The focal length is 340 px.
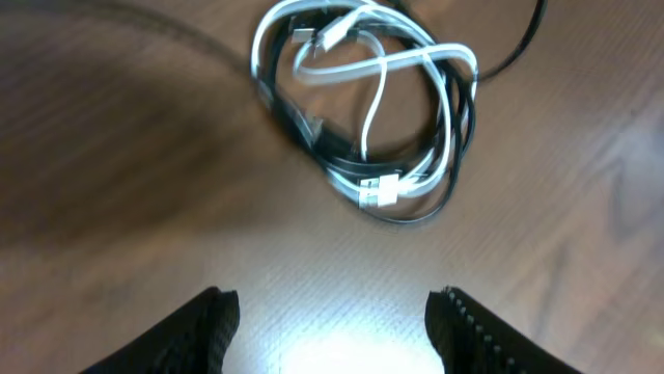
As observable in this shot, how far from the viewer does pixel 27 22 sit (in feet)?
0.541

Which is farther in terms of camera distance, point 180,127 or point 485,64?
point 485,64

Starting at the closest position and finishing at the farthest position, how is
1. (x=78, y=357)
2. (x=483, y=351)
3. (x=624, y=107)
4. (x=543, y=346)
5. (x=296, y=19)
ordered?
1. (x=483, y=351)
2. (x=78, y=357)
3. (x=296, y=19)
4. (x=543, y=346)
5. (x=624, y=107)

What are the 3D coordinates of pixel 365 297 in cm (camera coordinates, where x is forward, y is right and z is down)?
(19.9, 1.8, 6.5)

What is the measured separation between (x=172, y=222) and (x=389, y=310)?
0.133 m

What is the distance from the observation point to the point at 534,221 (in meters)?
0.237

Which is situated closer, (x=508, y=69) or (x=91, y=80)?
(x=91, y=80)

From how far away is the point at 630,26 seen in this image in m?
0.281

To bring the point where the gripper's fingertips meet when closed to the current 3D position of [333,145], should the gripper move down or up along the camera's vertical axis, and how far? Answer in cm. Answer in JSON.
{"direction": "up", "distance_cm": 5.8}

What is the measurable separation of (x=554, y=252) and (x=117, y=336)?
27.6 centimetres

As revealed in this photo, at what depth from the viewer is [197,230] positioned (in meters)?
0.178

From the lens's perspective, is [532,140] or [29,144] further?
[532,140]

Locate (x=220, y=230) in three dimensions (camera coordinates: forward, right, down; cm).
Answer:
(18.1, -6.1, 2.3)

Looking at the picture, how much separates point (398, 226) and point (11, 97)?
0.212m

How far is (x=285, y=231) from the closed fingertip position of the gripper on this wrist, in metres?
0.099

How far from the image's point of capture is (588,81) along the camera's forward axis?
0.863ft

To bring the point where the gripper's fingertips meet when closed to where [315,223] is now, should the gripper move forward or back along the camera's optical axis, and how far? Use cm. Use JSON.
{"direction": "forward", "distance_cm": 10.0}

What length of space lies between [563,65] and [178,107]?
10.89 inches

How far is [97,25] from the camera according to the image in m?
0.173

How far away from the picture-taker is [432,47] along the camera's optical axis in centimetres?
21.6

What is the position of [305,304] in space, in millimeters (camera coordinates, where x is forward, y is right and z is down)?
(190, -16, 66)

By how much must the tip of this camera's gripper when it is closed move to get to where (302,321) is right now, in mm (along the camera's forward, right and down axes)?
(93, -17, 41)

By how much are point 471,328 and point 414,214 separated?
139 millimetres

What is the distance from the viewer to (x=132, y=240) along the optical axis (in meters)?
0.169

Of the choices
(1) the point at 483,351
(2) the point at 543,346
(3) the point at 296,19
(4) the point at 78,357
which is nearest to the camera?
(1) the point at 483,351

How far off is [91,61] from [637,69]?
0.395 metres

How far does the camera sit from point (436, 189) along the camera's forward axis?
0.716 feet
